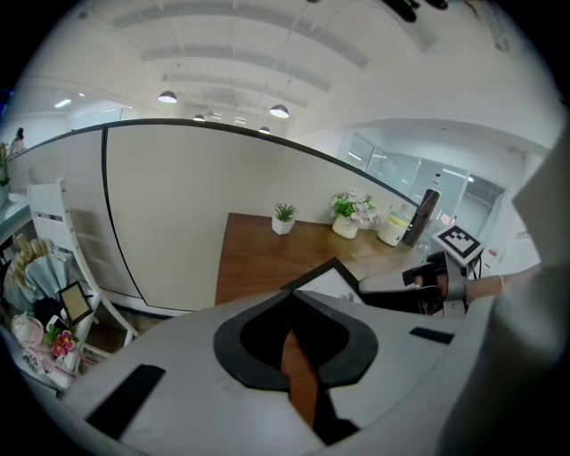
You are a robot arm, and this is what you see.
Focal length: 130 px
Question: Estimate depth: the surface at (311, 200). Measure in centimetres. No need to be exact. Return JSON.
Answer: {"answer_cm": 52}

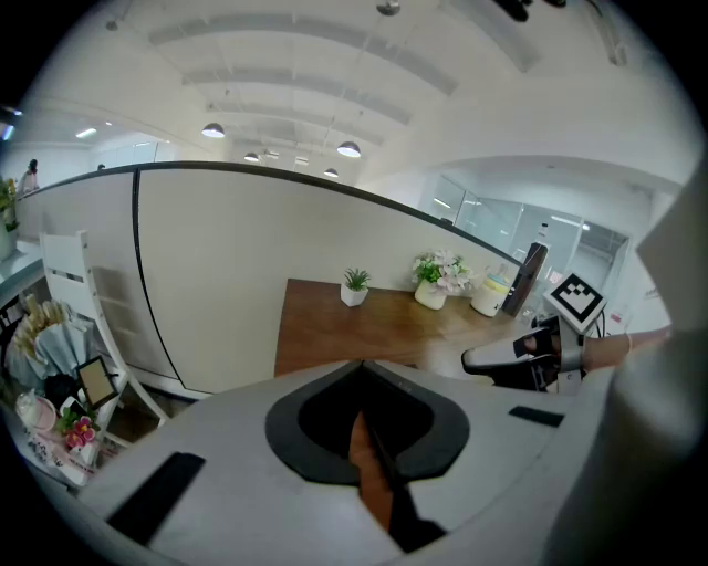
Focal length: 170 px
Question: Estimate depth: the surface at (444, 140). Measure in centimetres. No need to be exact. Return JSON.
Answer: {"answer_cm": 222}

